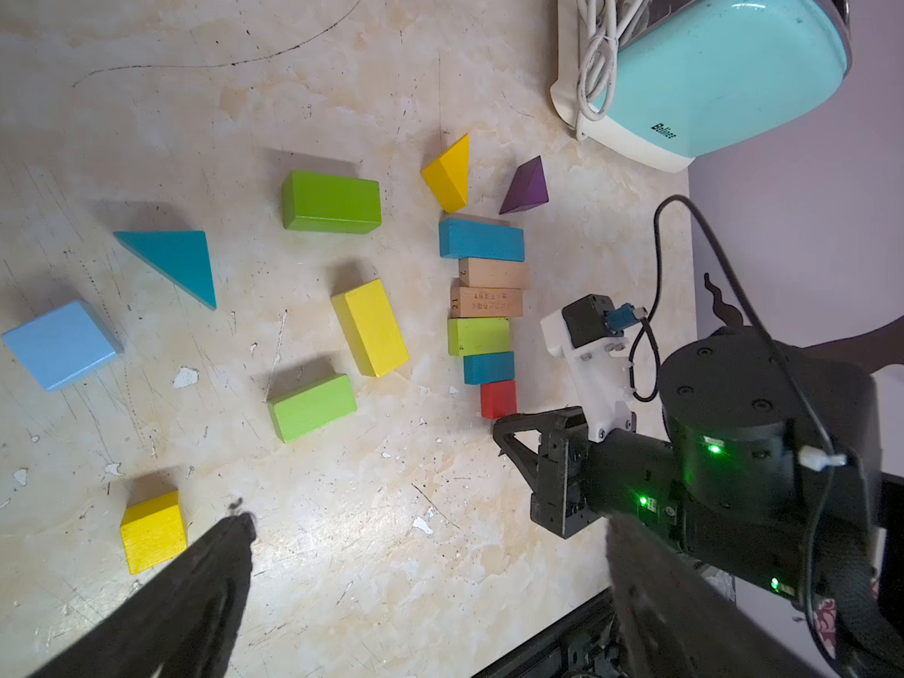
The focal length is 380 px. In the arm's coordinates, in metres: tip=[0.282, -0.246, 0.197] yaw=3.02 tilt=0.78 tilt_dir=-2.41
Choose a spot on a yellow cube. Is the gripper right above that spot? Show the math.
Yellow cube: at (152, 526)
Where the gripper would land: (276, 434)
Gap right in the picture ≈ -0.061 m
Gap up in the picture ≈ -0.038 m
Picture right, in the arm's axes = (cos(yaw), sin(yaw)) = (cos(3.02), sin(3.02)) = (-0.993, 0.121)
Picture up, in the arm's axes = (-sin(yaw), cos(yaw)) = (-0.121, -0.993)
Move = gap right × picture right + gap up × picture up = -0.061 × (-0.993, 0.121) + (-0.038) × (-0.121, -0.993) = (0.065, 0.030) m
Goal = tip + move = (0.282, -0.246) + (0.065, 0.030) = (0.347, -0.216) m
Length of the move = √(0.065² + 0.030²) = 0.072 m
Lined up (within 0.02 m)? 0.072 ≥ 0.02, so no
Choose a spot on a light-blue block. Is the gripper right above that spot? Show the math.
Light-blue block: at (62, 344)
Where the gripper would land: (276, 434)
Gap right in the picture ≈ -0.099 m
Gap up in the picture ≈ 0.049 m
Picture right, in the arm's axes = (cos(yaw), sin(yaw)) = (cos(3.02), sin(3.02)) = (-0.993, 0.121)
Picture up, in the arm's axes = (-sin(yaw), cos(yaw)) = (-0.121, -0.993)
Move = gap right × picture right + gap up × picture up = -0.099 × (-0.993, 0.121) + 0.049 × (-0.121, -0.993) = (0.092, -0.061) m
Goal = tip + move = (0.282, -0.246) + (0.092, -0.061) = (0.374, -0.307) m
Length of the move = √(0.092² + (-0.061)²) = 0.110 m
Lined up (within 0.02 m)? 0.110 ≥ 0.02, so no
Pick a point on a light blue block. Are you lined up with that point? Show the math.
Light blue block: at (487, 368)
Where the gripper would land: (276, 434)
Gap right in the picture ≈ 0.177 m
Gap up in the picture ≈ 0.035 m
Picture right, in the arm's axes = (cos(yaw), sin(yaw)) = (cos(3.02), sin(3.02)) = (-0.993, 0.121)
Picture up, in the arm's axes = (-sin(yaw), cos(yaw)) = (-0.121, -0.993)
Move = gap right × picture right + gap up × picture up = 0.177 × (-0.993, 0.121) + 0.035 × (-0.121, -0.993) = (-0.180, -0.013) m
Goal = tip + move = (0.282, -0.246) + (-0.180, -0.013) = (0.102, -0.259) m
Length of the move = √((-0.180)² + (-0.013)²) = 0.180 m
Lined up (within 0.02 m)? 0.180 ≥ 0.02, so no
